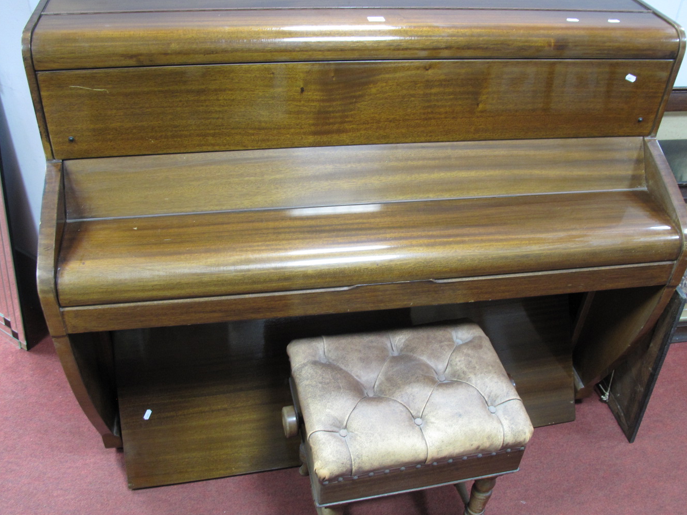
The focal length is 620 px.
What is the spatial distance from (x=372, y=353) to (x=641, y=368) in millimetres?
868

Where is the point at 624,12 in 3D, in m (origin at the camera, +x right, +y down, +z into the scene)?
(0.69, -0.60, 1.54)

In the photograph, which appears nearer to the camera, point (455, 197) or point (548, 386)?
point (455, 197)

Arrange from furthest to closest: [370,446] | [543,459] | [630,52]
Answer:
[543,459]
[630,52]
[370,446]

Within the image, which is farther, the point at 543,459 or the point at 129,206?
the point at 543,459

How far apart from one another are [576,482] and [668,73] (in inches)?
43.2

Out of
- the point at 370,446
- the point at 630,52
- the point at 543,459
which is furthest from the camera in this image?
the point at 543,459

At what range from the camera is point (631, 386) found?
183 centimetres

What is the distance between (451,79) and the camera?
1.42m

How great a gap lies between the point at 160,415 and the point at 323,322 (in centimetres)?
51

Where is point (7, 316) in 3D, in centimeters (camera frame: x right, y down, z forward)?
(-111, 20, 208)

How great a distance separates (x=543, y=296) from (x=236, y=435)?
99cm

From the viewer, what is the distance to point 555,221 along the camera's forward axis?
142 centimetres

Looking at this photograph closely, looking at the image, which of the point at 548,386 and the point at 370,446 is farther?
the point at 548,386

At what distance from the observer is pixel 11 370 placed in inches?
78.5

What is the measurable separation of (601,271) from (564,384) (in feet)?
2.01

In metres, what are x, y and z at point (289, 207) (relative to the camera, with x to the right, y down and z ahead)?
(-0.12, -0.11, 1.41)

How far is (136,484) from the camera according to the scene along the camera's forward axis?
1.66 m

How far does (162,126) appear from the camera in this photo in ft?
4.49

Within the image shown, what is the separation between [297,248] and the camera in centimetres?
130

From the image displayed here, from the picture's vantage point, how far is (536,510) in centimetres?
163

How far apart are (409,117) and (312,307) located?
50cm

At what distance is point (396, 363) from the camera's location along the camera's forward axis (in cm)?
141
